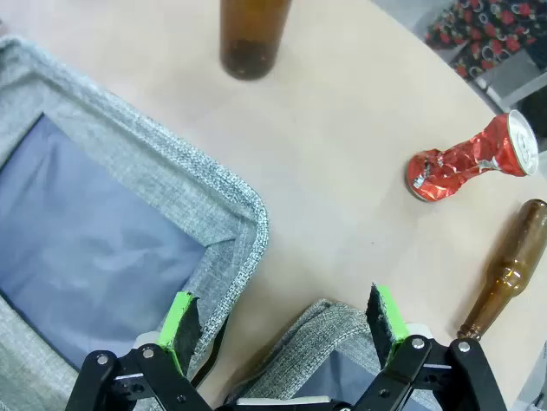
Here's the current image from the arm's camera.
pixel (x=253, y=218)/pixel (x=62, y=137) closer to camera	pixel (x=253, y=218)
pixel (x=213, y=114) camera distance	27.3 centimetres
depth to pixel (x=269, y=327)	25.1 centimetres
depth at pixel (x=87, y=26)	26.9 centimetres
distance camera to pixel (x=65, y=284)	22.2 centimetres
